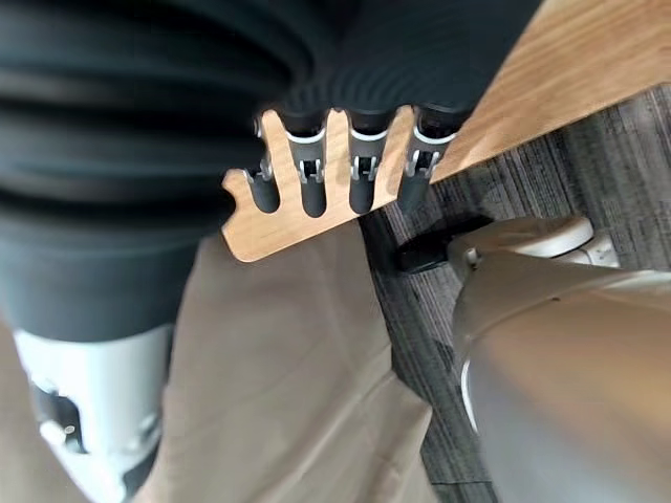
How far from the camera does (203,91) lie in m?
0.050

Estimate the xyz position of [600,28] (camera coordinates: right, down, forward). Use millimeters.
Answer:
(187, -160, 217)

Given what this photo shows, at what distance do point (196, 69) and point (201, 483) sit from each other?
317 mm

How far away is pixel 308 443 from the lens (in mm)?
371

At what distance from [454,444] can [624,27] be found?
2.824ft

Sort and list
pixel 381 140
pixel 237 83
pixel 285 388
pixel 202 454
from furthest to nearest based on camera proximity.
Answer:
pixel 285 388 > pixel 202 454 > pixel 381 140 > pixel 237 83

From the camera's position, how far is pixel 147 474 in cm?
8.3

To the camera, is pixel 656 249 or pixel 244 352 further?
pixel 656 249

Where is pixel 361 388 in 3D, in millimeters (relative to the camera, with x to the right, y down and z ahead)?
(60, 175, 479)

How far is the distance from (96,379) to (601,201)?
78.8 cm

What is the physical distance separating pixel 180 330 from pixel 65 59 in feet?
0.914

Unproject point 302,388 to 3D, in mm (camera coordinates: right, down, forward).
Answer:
(-20, 140, 384)

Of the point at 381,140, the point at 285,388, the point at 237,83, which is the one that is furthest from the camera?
the point at 285,388

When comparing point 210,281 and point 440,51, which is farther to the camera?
point 210,281

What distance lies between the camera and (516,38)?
6.7 cm

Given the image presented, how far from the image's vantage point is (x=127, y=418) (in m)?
0.069

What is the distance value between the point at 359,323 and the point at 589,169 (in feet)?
1.647

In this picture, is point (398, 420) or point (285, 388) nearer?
point (285, 388)

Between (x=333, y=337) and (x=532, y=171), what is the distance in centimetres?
48.2

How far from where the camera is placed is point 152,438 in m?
0.078

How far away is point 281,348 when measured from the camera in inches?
14.67

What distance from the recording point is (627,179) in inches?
23.06

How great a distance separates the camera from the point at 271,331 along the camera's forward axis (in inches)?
14.43
